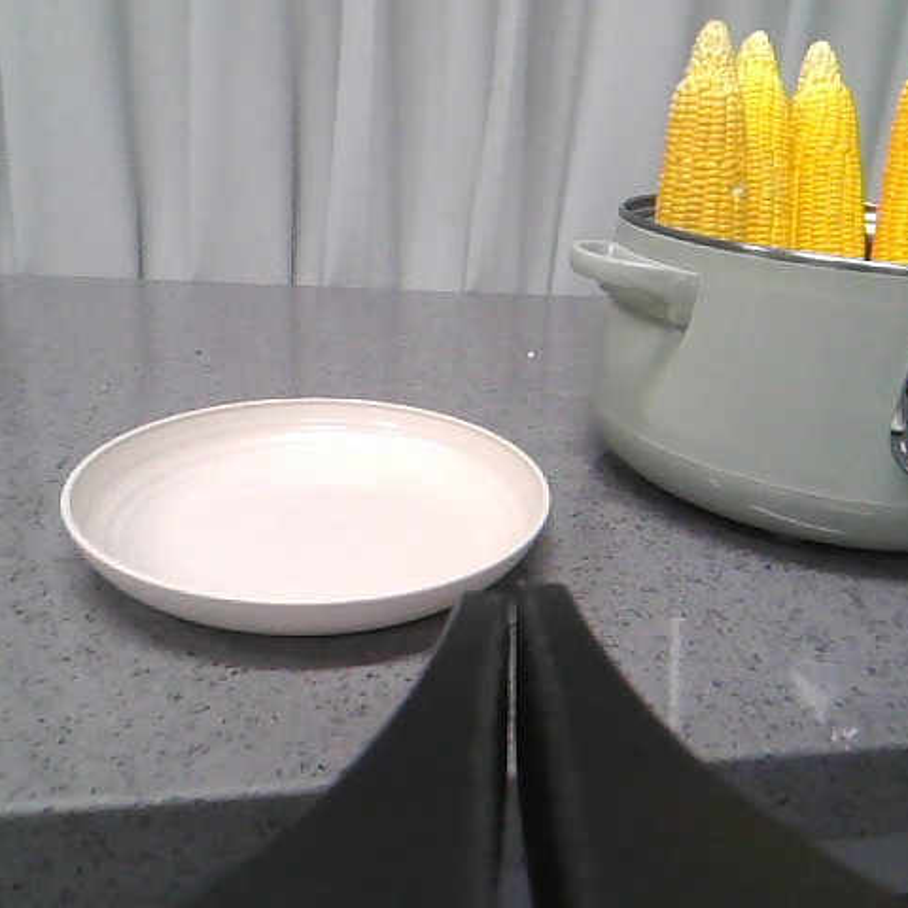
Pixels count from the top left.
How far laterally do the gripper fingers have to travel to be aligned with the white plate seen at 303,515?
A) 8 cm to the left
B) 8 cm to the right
A)
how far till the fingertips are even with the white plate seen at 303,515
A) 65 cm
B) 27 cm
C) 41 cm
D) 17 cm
B)
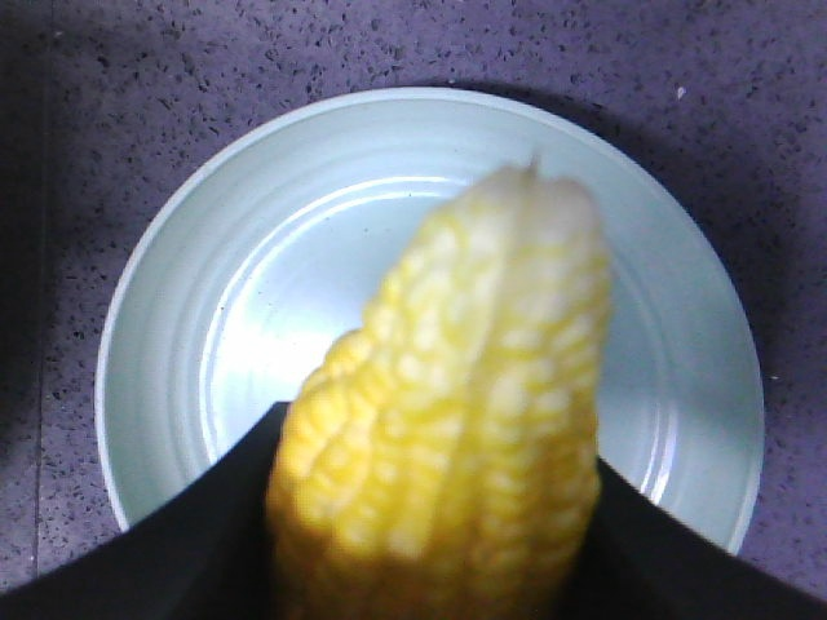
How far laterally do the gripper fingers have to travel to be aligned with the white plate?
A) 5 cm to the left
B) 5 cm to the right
A)
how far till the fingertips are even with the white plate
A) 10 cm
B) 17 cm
A)
